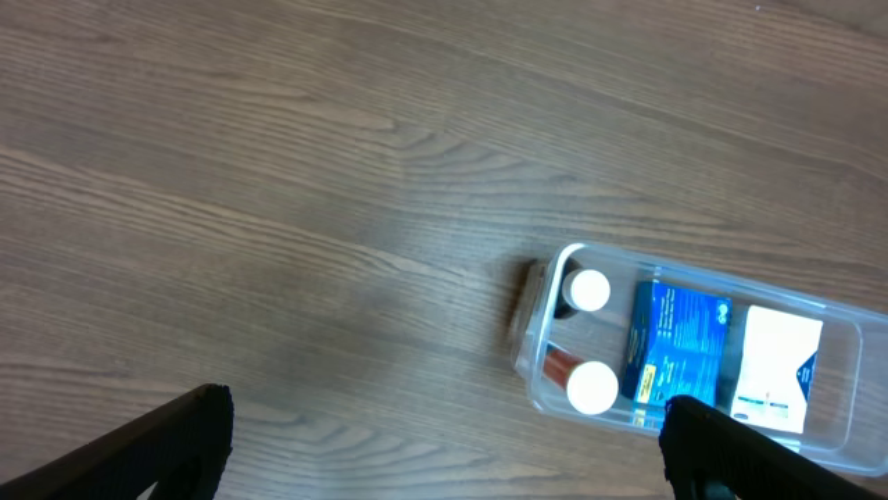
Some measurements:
Am I right that the blue box is wider than 6cm? True or false?
True.
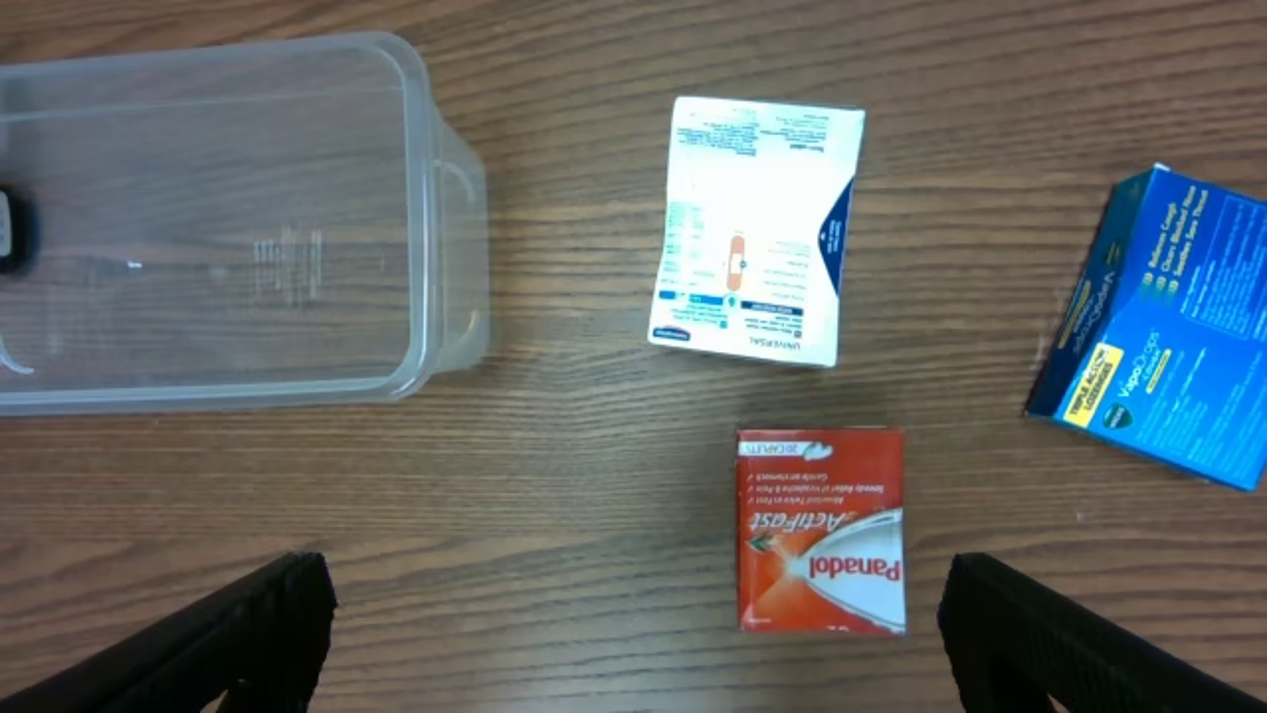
Am I right that the red box @ (820, 476) is wider than 4.7cm? True or false?
True.
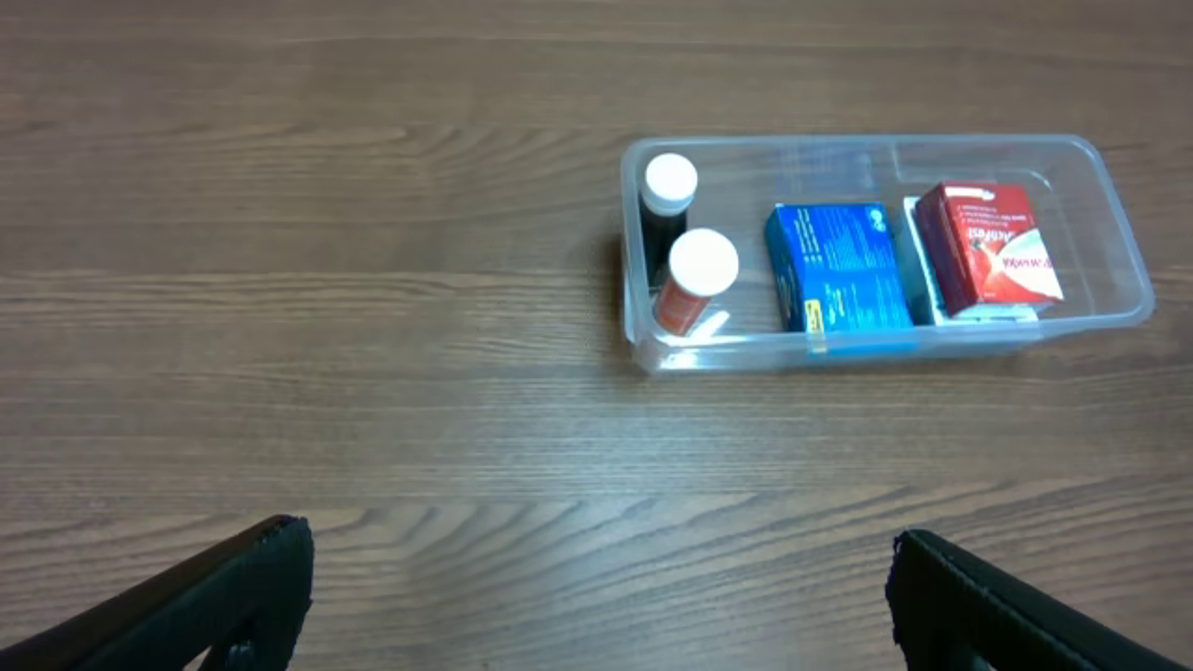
Am I right that the container @ (796, 168) is wider than 8cm? True or false?
True.
